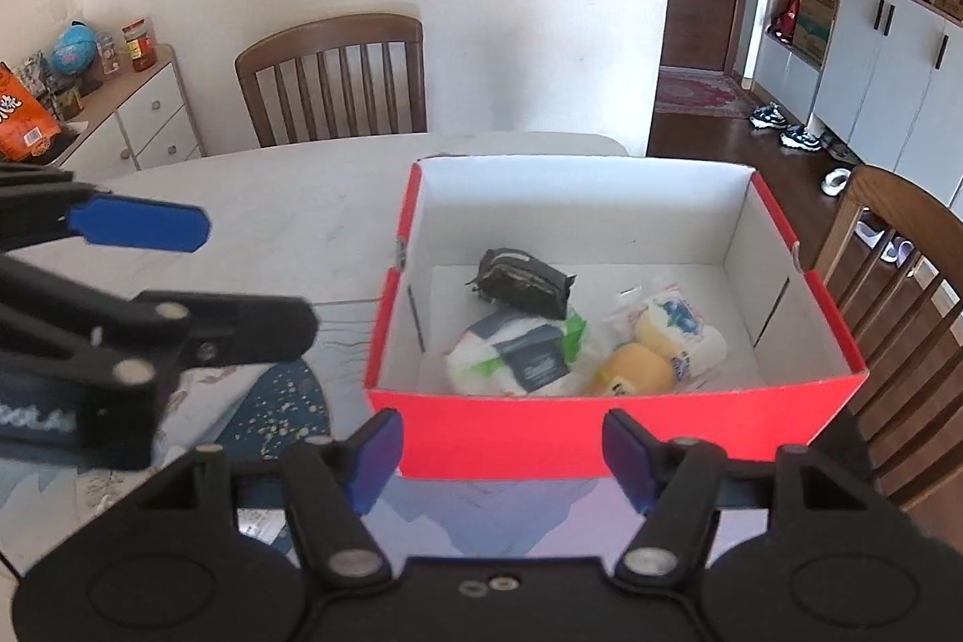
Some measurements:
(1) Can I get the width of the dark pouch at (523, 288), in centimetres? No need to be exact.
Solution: Roughly 4 centimetres.
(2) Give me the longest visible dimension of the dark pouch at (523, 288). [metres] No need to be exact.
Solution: Roughly 0.07 metres.
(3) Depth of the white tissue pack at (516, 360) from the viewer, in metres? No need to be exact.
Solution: Roughly 0.32 metres.
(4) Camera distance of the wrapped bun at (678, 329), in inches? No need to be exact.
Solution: Roughly 13 inches.
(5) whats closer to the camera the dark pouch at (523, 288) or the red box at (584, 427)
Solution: The red box.
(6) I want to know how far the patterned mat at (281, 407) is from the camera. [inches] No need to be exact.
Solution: Roughly 14 inches.
